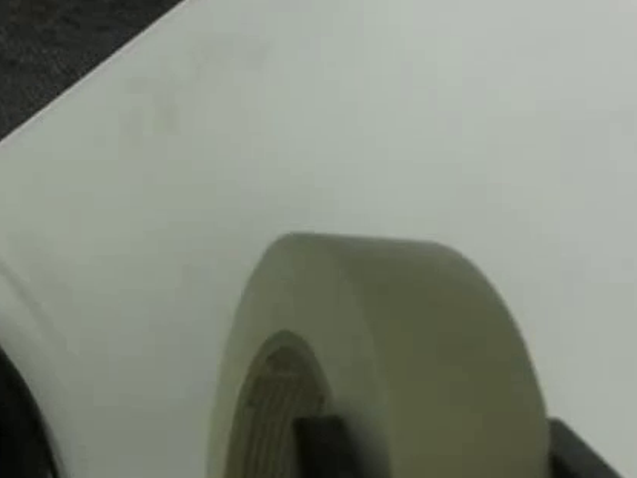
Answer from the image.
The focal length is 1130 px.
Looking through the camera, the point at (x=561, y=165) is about 0.474 m away.
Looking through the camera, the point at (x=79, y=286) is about 0.508 m away.
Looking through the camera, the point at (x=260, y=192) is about 0.490 m away.
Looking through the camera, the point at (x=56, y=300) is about 0.510 m away.
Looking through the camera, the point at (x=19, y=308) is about 0.513 m away.
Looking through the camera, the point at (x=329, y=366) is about 0.176 m away.
